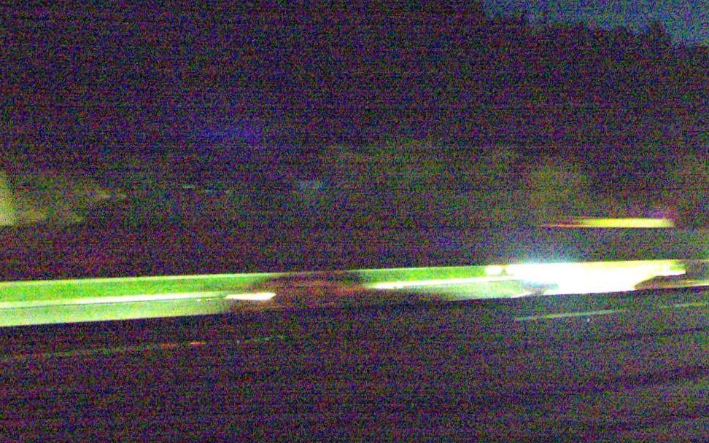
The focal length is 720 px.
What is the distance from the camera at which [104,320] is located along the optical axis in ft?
7.62

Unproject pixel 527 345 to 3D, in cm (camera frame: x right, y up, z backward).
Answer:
(73, -50, -300)

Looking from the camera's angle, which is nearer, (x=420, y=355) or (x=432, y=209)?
(x=420, y=355)

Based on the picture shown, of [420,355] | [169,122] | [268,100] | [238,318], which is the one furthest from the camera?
[169,122]

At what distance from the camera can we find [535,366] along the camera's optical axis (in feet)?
9.97

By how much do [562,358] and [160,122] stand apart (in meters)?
80.5

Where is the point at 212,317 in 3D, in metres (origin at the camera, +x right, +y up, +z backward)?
(-0.48, -0.31, -2.50)

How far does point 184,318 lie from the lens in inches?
97.0

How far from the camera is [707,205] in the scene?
40.3m

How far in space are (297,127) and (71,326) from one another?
2893 inches

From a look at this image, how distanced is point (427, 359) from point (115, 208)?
79.0ft

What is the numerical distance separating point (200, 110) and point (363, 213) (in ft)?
181

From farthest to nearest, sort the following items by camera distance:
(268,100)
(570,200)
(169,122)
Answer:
(169,122), (268,100), (570,200)

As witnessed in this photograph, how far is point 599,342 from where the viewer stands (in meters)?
3.17

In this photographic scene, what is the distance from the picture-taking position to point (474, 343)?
113 inches

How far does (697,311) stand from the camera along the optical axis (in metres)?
3.48

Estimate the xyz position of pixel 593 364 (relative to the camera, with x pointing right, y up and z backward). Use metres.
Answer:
(1.08, -0.62, -3.19)

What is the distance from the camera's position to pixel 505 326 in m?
2.92

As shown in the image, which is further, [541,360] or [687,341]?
[687,341]

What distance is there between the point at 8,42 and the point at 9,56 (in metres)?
2.72

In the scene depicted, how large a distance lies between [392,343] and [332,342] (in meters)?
0.25

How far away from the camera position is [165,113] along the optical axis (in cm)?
7992
